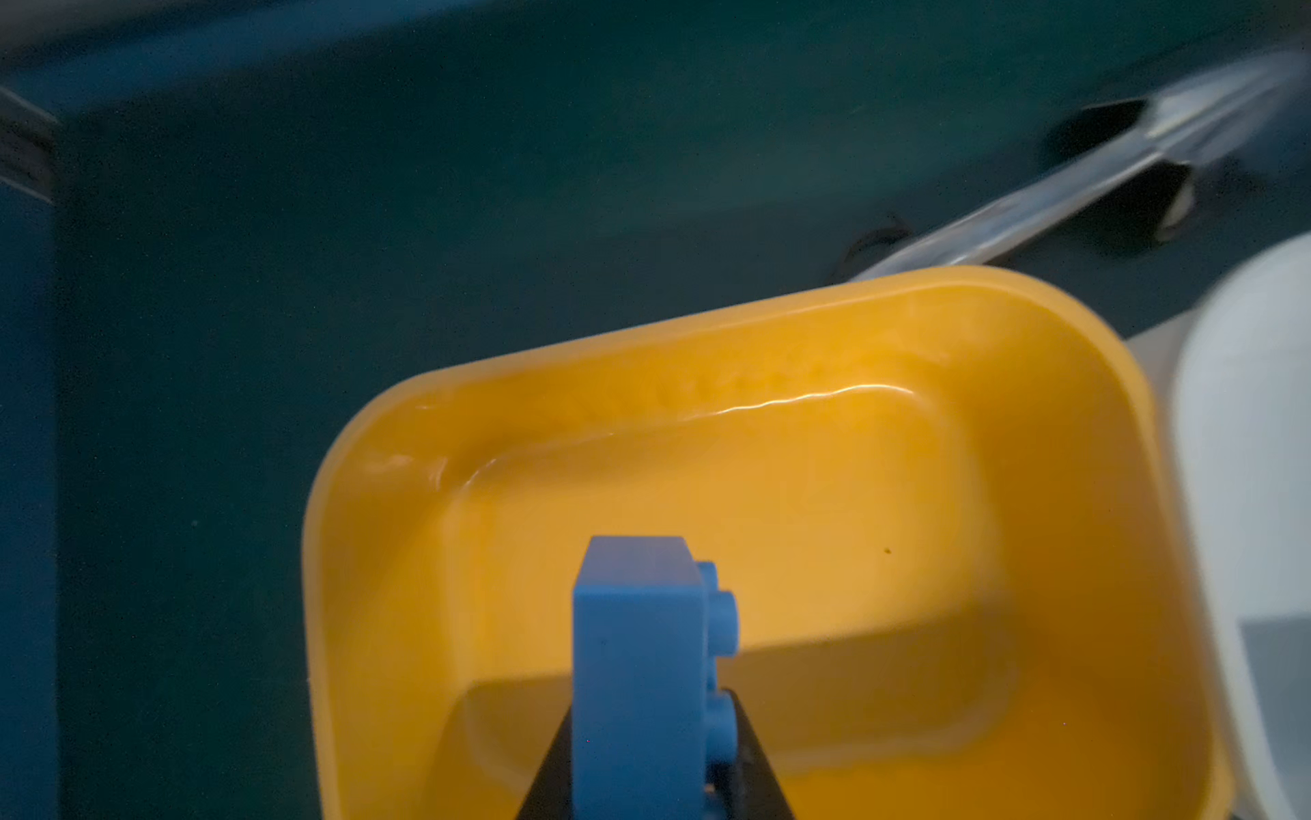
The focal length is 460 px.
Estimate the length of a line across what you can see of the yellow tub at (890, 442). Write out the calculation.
Physical size ≈ 23.9 cm
Opposite edges: (303, 543), (1172, 543)
Apparent size = 1172 - 303 = 869 px
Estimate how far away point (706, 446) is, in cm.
19.5
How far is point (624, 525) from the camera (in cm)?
19.6
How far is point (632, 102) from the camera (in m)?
0.217
